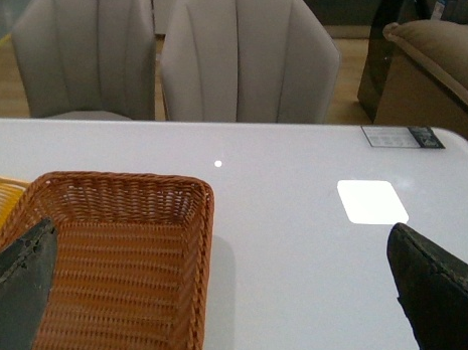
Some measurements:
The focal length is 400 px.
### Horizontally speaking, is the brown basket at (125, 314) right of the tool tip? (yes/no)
No

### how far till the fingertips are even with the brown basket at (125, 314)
20.6 cm

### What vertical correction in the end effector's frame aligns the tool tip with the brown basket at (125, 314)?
Down: 30.8 cm

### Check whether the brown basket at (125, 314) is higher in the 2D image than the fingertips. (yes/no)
No

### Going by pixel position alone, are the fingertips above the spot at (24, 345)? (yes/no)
Yes

